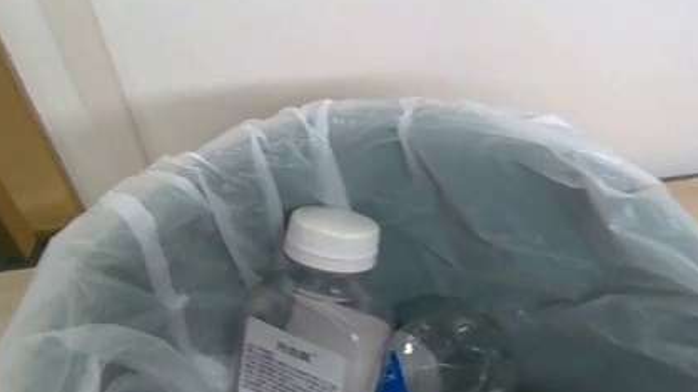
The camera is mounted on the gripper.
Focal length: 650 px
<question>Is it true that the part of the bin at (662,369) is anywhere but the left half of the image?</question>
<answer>yes</answer>
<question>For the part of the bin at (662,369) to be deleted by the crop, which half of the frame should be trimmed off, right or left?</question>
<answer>right</answer>
